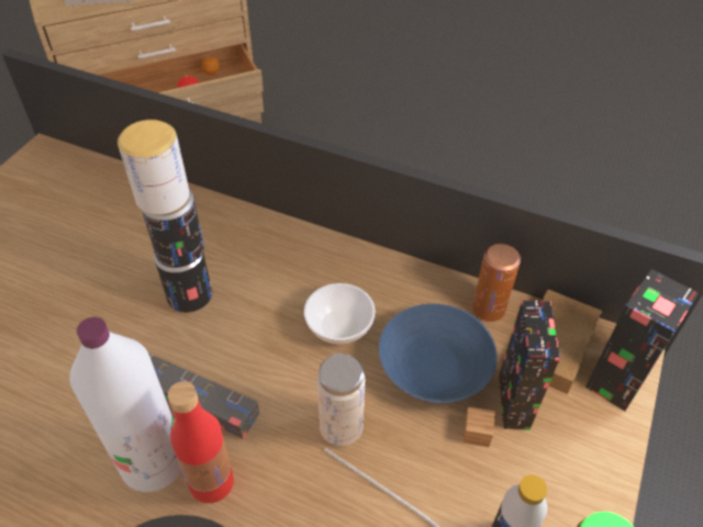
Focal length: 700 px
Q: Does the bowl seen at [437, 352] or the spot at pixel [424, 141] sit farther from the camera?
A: The spot at pixel [424, 141].
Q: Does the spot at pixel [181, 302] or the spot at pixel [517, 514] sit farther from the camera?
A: The spot at pixel [181, 302].
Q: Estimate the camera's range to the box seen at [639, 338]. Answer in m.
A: 0.914 meters.
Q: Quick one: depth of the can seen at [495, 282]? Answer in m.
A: 1.048 meters.
